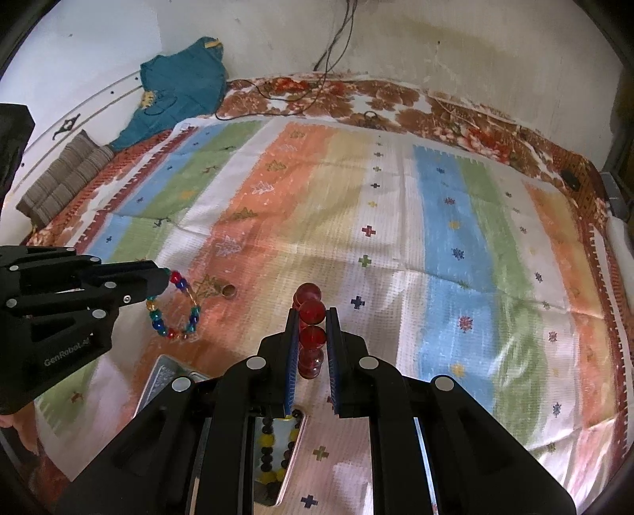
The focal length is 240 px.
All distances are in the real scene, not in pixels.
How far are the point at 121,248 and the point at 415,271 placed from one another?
0.47 m

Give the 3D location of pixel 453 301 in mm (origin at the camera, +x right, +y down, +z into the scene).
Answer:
(174, 54, 271)

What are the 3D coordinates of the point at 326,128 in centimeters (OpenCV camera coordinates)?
(2.5, -32.5, 54.7)

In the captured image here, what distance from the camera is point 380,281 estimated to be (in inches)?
11.46

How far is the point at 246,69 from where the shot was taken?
76.2 centimetres

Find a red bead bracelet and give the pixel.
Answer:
[312, 337]

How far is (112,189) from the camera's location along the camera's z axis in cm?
44.7

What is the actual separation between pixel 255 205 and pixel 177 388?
352 mm

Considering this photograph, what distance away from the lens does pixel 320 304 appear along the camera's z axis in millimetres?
121

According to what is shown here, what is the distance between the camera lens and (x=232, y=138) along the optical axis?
1.732 feet

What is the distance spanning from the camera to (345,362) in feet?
0.27

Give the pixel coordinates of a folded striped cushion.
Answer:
(63, 182)

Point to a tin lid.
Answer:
[163, 380]

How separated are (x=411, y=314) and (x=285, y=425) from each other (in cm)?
18.4

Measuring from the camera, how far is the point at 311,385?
225 millimetres

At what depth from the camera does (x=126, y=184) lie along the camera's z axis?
45.7cm

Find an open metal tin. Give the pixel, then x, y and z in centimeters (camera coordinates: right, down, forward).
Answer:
(277,452), at (-3.7, 18.7, 17.9)

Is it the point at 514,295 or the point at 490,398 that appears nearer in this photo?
the point at 490,398

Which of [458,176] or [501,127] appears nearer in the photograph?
[458,176]

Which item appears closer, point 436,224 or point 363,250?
point 363,250

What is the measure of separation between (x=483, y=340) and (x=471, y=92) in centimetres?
84.3
